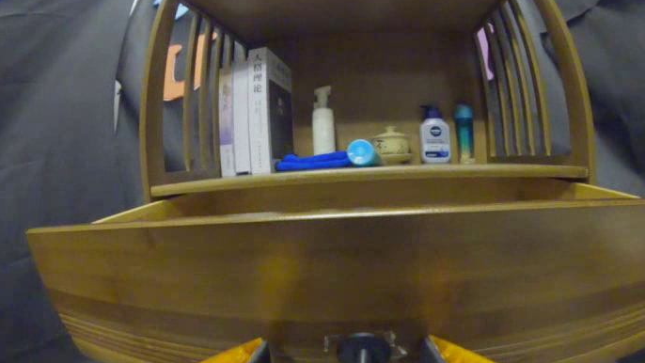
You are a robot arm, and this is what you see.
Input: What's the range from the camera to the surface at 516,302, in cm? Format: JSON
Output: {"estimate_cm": 11.3}
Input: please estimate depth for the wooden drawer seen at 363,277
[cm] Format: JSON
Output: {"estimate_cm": 12.2}
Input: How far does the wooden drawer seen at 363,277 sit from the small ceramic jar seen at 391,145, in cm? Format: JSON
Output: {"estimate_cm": 45.5}
